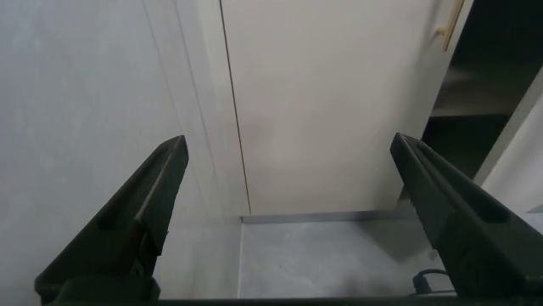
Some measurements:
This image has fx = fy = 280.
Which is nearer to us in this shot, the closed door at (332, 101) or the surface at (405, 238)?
The closed door at (332, 101) is closer to the camera.
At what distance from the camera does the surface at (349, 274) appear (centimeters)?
It's about 73.8 cm away.
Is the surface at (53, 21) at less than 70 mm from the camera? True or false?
false
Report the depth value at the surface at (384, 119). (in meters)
Around 0.572 m.
